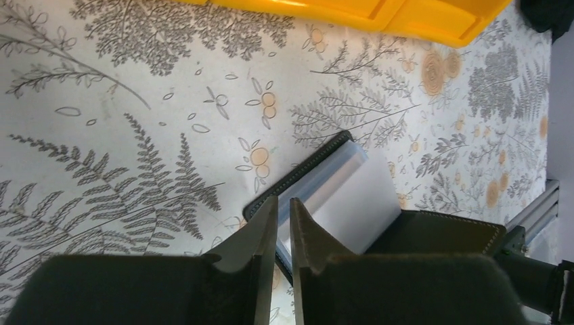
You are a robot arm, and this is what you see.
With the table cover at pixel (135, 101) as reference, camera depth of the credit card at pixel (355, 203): farther.
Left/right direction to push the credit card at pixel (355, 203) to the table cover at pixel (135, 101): left.
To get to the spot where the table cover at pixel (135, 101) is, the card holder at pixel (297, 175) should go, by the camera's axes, 8.2 centimetres to the left, 3.9 centimetres up and 5.9 centimetres back.
